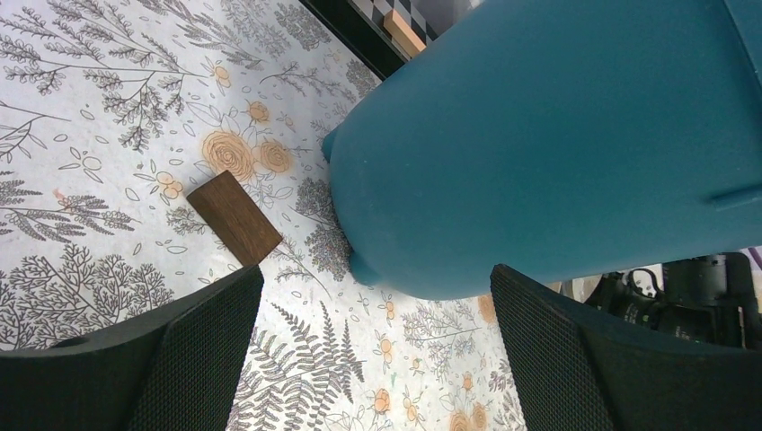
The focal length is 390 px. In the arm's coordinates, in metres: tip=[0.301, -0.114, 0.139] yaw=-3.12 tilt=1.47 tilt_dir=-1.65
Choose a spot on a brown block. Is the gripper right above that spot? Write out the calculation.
Brown block: pixel (220, 201)
Where the gripper would land: (211, 330)
Error right in the picture ≈ -0.020 m, after correcting for the viewing angle (in raw pixels, the point is right of the landing spot)
Error up in the picture ≈ 0.074 m
Picture right, in the arm's axes = (cos(yaw), sin(yaw)) = (cos(-3.12), sin(-3.12)) = (-1.000, -0.022)
Picture up, in the arm's axes = (-sin(yaw), cos(yaw)) = (0.022, -1.000)
Move = error right × picture right + error up × picture up = -0.020 × (-1.000, -0.022) + 0.074 × (0.022, -1.000) = (0.022, -0.074) m
New position = tip + move = (0.301, -0.114) + (0.022, -0.074) = (0.323, -0.188) m
Distance to move = √(0.022² + (-0.074)²) = 0.077 m
Lined up (within 0.02 m)? 0.077 ≥ 0.02, so no
